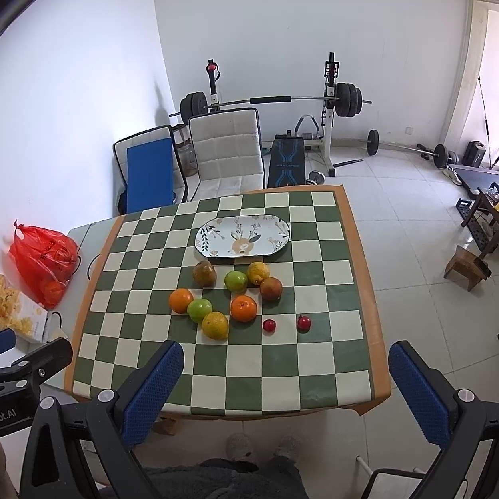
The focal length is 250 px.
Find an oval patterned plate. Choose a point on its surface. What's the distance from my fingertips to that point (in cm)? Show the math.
Where the fingertips would meet: pixel (287, 339), depth ~ 12.9 cm
Oval patterned plate: pixel (248, 235), depth ~ 71.2 cm
Forward = object depth - fingertip depth = 71.2 - 12.9 = 58.3 cm
Right of the fingertips ~ -10.9 cm
Down from the fingertips ~ -14.1 cm
Straight-line distance = sqrt(forward**2 + right**2 + down**2) = sqrt(58.3**2 + (-10.9)**2 + (-14.1)**2) = 61.0 cm
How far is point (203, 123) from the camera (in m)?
1.133
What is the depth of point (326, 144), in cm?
211.6
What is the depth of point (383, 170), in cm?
217.6
